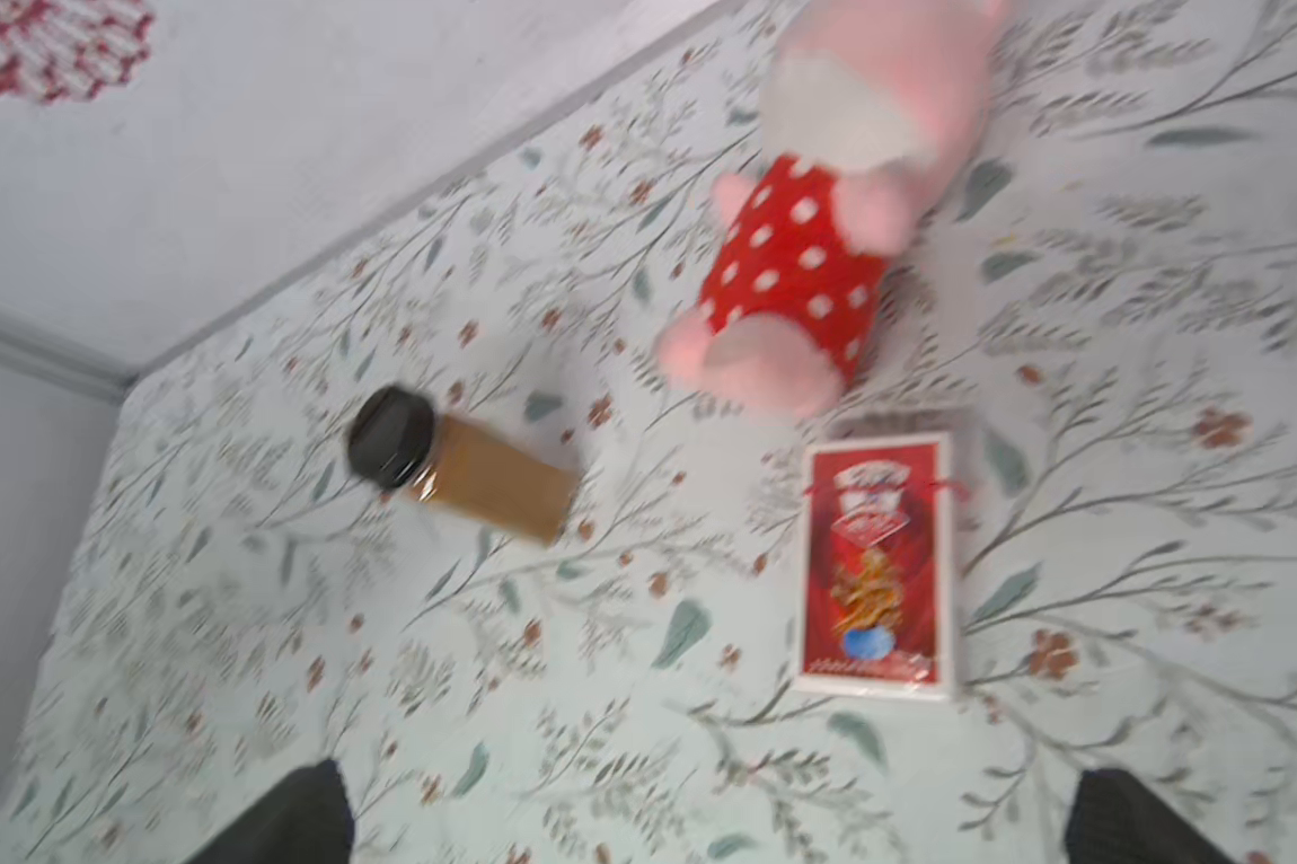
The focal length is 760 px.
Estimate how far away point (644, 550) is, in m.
0.36
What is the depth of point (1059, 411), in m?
0.28
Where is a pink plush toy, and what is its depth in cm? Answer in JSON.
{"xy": [875, 96], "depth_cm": 28.3}
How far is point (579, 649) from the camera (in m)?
0.36
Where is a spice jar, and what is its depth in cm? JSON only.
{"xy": [424, 452], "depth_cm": 32.0}
